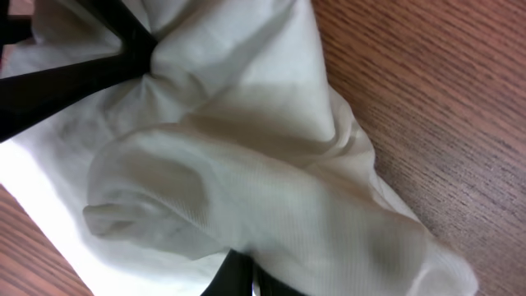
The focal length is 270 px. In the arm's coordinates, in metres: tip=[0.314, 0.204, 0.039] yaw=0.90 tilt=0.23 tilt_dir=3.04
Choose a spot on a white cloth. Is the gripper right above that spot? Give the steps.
White cloth: pixel (219, 110)
Spot straight below the gripper: (272, 190)
Gap right in the image ≈ -0.018 m
Gap up in the image ≈ 0.046 m
Image right, in the arm's axes = (cos(yaw), sin(yaw)) = (cos(0.90), sin(0.90)) = (0.622, 0.783)
Image up, in the arm's axes = (-sin(yaw), cos(yaw)) = (-0.783, 0.622)
Move = gap right × image right + gap up × image up = -0.018 × (0.622, 0.783) + 0.046 × (-0.783, 0.622) = (-0.047, 0.015) m
New position = tip + move = (0.314, 0.204) + (-0.047, 0.015) = (0.267, 0.219) m
Length of the move = √((-0.047)² + 0.015²) = 0.049 m
Lined up (within 0.02 m)? 0.049 ≥ 0.02, so no
